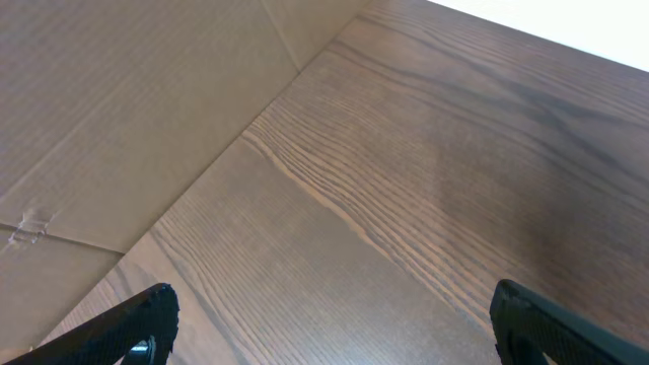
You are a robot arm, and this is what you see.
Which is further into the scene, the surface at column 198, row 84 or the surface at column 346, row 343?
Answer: surface at column 198, row 84
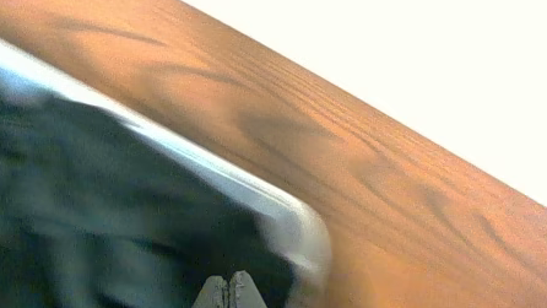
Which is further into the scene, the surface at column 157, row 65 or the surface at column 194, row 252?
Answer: surface at column 157, row 65
